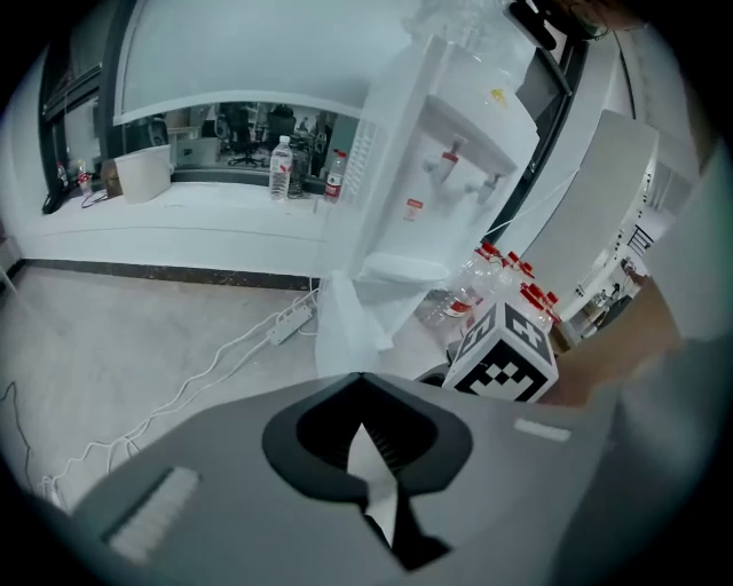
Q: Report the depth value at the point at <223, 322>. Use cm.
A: 57.0
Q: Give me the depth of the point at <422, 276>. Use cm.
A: 39.2
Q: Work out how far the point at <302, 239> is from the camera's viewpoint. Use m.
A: 0.635
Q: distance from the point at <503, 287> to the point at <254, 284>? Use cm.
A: 109.3
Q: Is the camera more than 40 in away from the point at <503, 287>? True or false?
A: false
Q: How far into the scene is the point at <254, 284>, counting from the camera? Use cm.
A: 72.8
